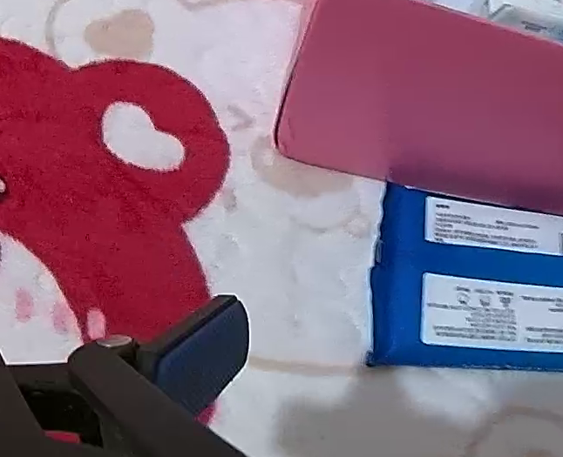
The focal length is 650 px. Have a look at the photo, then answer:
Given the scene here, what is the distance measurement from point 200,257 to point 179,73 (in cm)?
9.2

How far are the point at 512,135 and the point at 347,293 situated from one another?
0.303 ft

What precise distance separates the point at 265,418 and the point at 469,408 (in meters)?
0.081

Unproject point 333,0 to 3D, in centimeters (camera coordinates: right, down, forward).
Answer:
(1.5, -7.2, 19.8)

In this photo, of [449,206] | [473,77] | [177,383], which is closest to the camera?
[177,383]

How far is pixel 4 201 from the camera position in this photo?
0.814 feet

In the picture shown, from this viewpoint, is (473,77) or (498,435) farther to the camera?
(498,435)

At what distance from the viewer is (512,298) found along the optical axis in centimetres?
25.4

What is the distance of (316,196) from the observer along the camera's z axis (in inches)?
11.12

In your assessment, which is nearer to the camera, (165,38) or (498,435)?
(498,435)

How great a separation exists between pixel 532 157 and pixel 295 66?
107mm

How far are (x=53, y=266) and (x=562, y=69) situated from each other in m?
0.202

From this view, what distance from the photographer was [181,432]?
0.079 meters

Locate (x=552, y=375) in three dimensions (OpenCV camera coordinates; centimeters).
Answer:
(11.2, 6.5, 25.7)

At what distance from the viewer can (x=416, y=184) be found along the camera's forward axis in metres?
0.288

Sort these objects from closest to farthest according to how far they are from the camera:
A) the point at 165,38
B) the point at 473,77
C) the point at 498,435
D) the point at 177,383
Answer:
the point at 177,383 → the point at 473,77 → the point at 498,435 → the point at 165,38

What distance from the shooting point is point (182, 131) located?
0.927 feet

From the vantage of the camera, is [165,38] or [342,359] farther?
[165,38]

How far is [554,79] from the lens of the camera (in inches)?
8.34

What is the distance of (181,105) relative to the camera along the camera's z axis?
0.288 m

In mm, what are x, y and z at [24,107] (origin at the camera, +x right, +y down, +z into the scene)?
(-116, -49, 271)

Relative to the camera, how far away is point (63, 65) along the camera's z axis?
0.284m

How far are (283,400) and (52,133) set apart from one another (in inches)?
5.71
